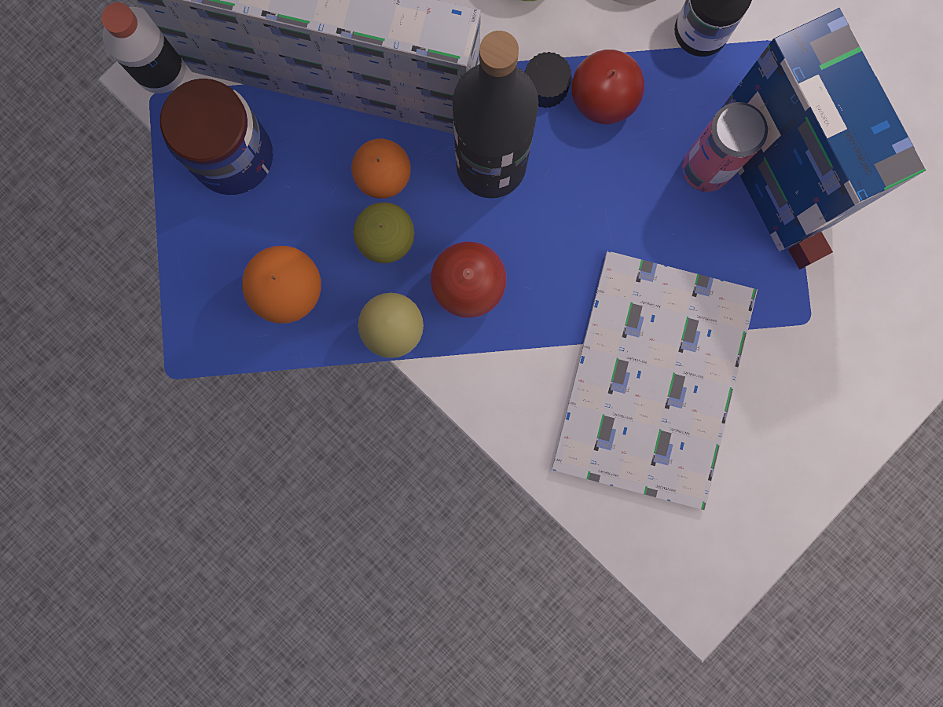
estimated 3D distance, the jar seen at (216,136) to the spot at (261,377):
80 cm
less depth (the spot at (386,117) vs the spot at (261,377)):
The spot at (386,117)
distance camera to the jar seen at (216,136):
90 cm
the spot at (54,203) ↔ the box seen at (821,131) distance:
136 cm
